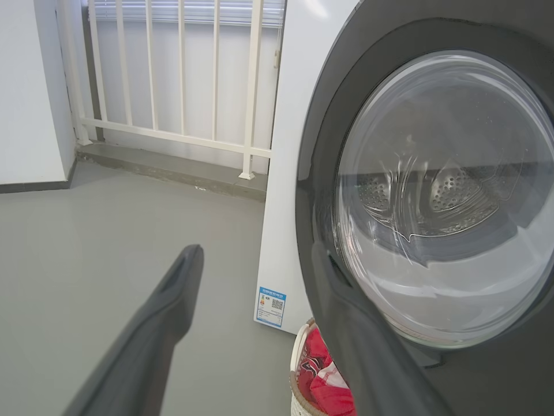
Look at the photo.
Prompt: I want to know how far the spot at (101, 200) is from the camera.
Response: ~116.4 centimetres.

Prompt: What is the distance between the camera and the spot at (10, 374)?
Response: ~51.4 centimetres.

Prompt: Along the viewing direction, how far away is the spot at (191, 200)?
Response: ~126.3 centimetres.

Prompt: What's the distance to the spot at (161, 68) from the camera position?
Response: ~126.6 centimetres.

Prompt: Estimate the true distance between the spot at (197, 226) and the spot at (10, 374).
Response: ~64.2 centimetres.

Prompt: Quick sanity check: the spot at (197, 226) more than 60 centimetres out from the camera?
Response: Yes.

